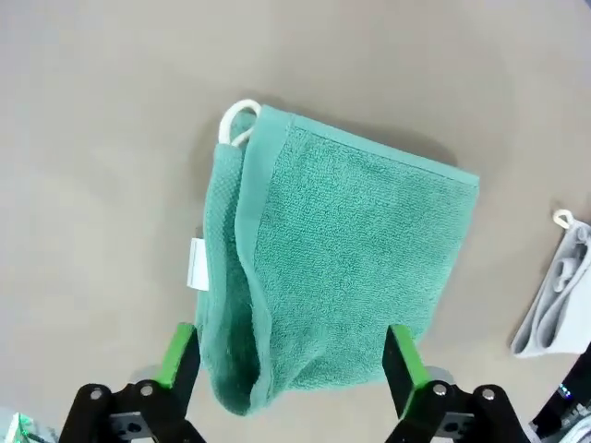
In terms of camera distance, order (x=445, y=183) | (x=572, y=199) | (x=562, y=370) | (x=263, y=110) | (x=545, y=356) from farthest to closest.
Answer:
(x=562, y=370) → (x=545, y=356) → (x=572, y=199) → (x=445, y=183) → (x=263, y=110)

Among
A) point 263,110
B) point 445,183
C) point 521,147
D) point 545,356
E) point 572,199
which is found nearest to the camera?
point 263,110

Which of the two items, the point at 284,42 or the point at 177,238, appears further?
the point at 177,238

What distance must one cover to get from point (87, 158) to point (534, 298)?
0.419 m

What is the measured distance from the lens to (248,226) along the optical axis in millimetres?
180

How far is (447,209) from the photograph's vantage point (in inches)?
7.95

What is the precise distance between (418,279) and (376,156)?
0.091 metres

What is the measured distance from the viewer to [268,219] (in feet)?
0.609

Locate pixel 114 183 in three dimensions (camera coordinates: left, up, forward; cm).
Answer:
(11.6, 2.9, 18.8)

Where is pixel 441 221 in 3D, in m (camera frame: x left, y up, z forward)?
(-0.093, 0.005, 0.204)

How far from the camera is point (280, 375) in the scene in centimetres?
21.0

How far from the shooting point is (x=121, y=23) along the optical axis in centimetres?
15.0

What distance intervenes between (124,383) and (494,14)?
0.429 meters

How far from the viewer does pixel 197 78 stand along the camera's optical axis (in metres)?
0.173

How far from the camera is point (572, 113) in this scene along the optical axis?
0.216 m

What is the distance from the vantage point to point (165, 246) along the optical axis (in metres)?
0.210

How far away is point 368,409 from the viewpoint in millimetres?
309

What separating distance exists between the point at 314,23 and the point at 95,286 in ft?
0.756

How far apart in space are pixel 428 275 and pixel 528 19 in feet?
0.726

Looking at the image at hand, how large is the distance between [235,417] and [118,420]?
0.794 ft

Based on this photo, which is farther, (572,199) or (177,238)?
(572,199)

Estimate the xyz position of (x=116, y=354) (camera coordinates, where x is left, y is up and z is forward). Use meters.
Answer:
(0.152, -0.106, 0.239)

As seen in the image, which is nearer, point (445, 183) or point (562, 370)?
point (445, 183)
